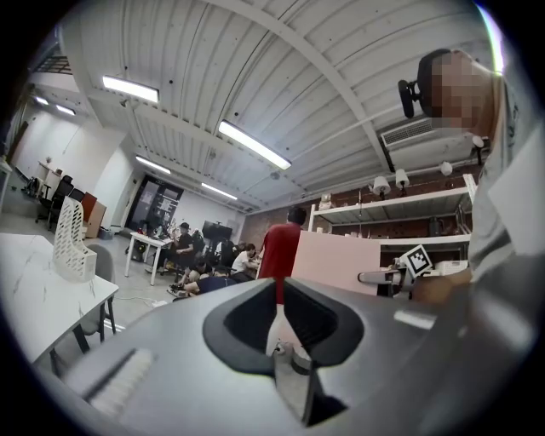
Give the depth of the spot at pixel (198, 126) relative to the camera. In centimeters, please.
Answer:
192.9cm
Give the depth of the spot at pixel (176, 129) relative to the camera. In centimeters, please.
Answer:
174.3cm
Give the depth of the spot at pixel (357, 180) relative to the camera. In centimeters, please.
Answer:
216.8cm
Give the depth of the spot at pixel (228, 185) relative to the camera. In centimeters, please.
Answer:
424.4cm
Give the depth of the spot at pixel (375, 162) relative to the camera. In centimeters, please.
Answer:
186.8cm
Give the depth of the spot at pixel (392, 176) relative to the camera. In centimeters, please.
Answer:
161.9cm
